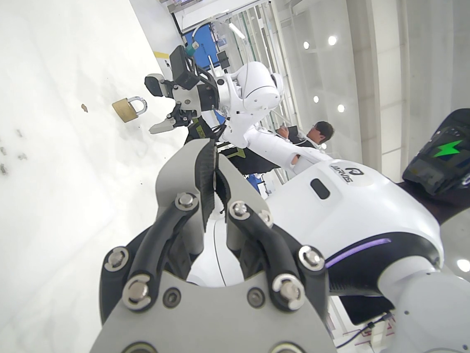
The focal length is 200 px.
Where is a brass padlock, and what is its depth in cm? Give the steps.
Pixel: (123, 106)
Edge pixels: (127, 98), (135, 118)
Span in pixels = sqrt((135 - 127)^2 + (118 - 98)^2) = 22 px
True span ≈ 4.2 cm
Distance from the camera = focal length * true span / span in pixels = 200 * 4.2 / 22 = 38.2 cm
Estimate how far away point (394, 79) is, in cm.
320.3
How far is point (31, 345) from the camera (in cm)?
14.4
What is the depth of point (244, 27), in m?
5.170
